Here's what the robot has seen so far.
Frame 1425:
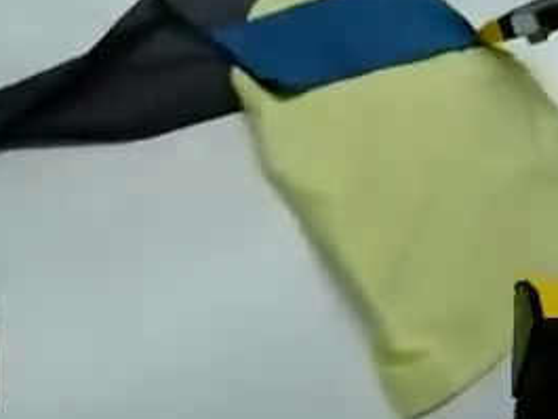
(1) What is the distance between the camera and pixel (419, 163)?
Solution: 318 millimetres
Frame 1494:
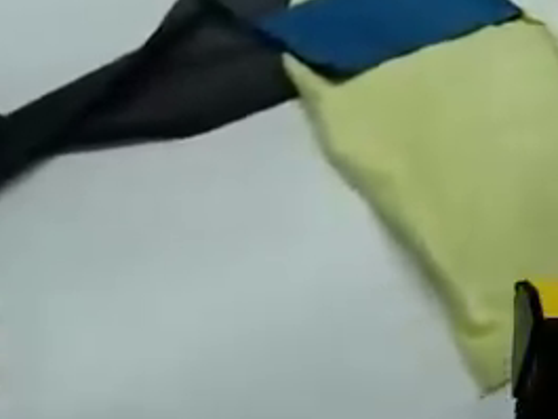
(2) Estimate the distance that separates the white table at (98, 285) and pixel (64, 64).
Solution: 177 millimetres
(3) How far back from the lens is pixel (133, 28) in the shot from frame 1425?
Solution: 320 millimetres
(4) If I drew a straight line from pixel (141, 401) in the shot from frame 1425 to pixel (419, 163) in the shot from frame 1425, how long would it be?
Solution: 242 millimetres
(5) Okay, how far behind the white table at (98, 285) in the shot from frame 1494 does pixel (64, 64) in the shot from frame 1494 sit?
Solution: 76 millimetres
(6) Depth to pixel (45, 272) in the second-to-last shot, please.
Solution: 213 millimetres
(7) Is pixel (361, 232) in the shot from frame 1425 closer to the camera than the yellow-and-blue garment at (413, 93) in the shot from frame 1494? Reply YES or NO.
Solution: YES
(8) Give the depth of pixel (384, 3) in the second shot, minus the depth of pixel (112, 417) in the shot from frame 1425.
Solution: 201 millimetres
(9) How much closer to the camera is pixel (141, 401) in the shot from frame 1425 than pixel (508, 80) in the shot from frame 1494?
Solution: 160 millimetres
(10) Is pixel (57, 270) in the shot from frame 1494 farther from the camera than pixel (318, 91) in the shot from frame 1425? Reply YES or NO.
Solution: NO
